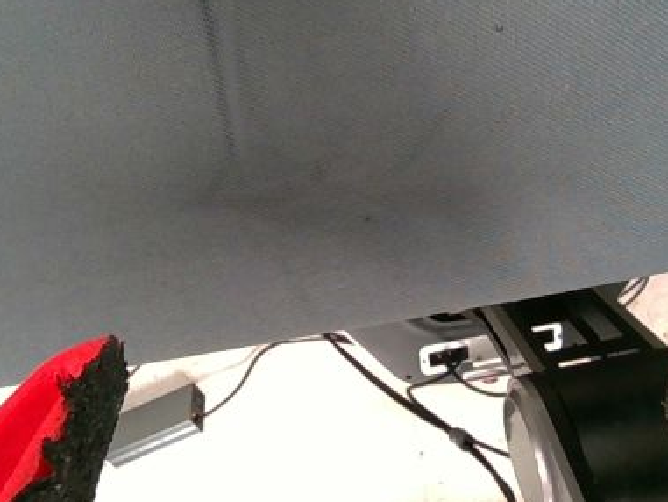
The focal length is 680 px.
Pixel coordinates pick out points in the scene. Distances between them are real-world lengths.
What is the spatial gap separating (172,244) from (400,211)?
6.5cm

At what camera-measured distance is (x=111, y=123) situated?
0.558 ft

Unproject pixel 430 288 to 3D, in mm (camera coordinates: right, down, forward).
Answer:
(30, 11, 213)

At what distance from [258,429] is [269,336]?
1314 millimetres

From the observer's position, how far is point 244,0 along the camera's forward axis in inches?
6.15

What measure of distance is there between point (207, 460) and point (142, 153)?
1443 mm

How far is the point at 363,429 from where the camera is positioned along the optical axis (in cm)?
150.6

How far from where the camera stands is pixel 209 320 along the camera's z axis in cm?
21.0

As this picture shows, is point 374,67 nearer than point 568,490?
Yes

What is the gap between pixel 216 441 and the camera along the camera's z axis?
1.48 meters

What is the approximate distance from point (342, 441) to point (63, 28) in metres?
1.45

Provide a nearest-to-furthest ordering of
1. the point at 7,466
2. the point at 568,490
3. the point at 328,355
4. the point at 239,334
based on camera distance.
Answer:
the point at 7,466, the point at 239,334, the point at 568,490, the point at 328,355

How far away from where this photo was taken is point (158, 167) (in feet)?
0.59

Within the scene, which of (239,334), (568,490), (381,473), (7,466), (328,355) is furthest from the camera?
(381,473)

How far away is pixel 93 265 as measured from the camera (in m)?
0.19

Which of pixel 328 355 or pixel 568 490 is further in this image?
pixel 328 355

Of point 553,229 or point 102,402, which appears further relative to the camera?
point 553,229

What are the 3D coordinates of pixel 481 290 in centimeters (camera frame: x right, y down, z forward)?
(4.6, 1.2, 21.5)

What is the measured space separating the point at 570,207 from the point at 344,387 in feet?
4.14

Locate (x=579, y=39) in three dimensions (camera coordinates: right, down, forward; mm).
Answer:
(63, -54, 171)

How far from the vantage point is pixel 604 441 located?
0.48 meters

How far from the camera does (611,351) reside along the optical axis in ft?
1.95

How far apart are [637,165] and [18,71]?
0.17m
